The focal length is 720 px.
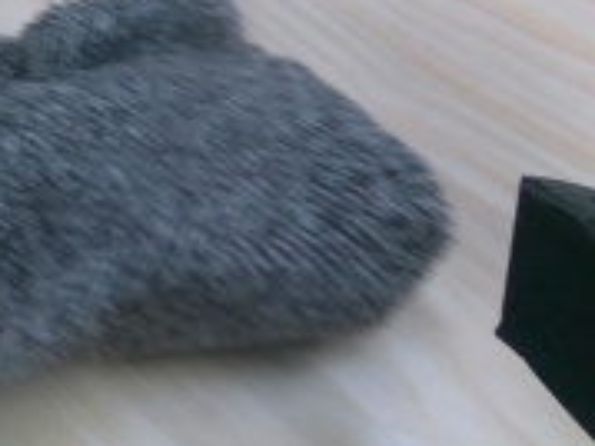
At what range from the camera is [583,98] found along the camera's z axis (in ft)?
0.661

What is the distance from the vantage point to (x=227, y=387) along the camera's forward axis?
0.517 feet

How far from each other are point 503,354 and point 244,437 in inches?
2.37

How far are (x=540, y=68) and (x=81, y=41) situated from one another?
12.3 cm

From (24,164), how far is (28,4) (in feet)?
0.340

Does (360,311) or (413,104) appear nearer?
(360,311)

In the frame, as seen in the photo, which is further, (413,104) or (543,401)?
(413,104)

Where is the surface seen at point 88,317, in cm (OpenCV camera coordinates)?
(-3.4, 1.6, 11.5)

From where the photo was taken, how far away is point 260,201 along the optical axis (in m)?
0.120

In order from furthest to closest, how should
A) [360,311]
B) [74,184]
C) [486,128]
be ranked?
[486,128] → [360,311] → [74,184]

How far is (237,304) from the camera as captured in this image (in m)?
0.124

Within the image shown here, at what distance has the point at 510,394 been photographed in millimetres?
166

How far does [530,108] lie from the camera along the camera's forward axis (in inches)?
7.80

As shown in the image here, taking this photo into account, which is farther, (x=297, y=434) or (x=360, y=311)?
(x=297, y=434)

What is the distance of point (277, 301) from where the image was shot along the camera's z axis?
126 mm

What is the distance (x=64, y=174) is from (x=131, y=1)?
6.5 centimetres

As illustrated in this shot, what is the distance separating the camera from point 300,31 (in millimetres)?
200

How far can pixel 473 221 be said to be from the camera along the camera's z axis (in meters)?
0.182

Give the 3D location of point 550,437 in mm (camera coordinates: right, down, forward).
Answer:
(51, 44, 163)

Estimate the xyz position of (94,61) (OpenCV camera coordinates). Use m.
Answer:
(-0.045, -0.036, 0.155)

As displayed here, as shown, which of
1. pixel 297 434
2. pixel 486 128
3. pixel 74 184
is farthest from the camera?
pixel 486 128

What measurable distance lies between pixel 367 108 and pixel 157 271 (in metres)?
0.096

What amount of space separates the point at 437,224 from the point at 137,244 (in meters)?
0.053
